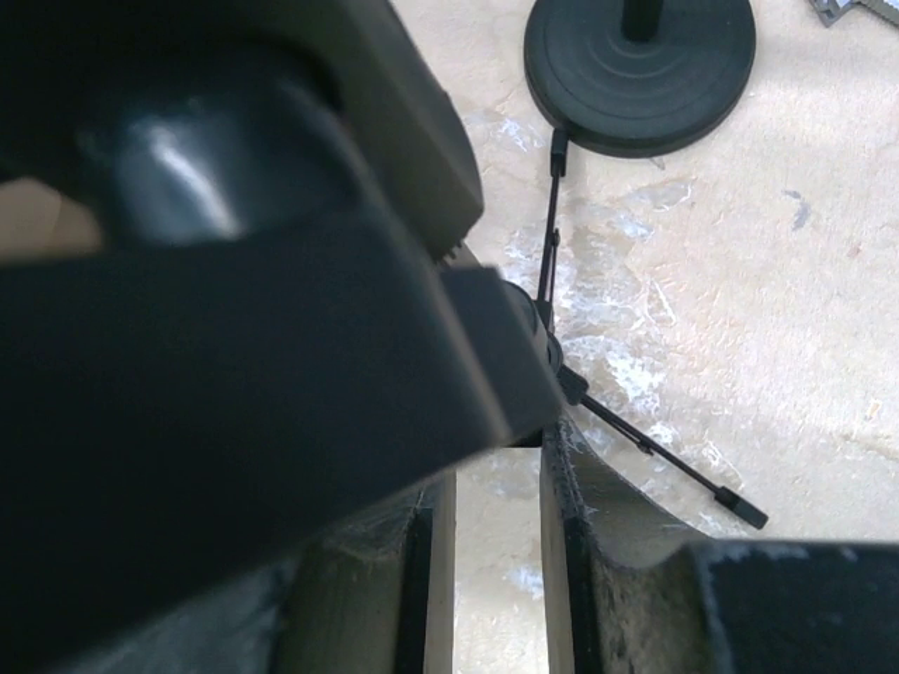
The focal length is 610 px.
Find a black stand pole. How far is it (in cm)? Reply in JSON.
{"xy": [637, 63], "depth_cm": 28.3}
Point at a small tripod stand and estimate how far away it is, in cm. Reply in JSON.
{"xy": [732, 506], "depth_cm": 26.1}
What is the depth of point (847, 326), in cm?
27.2
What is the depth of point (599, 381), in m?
0.282
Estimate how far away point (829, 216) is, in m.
0.279
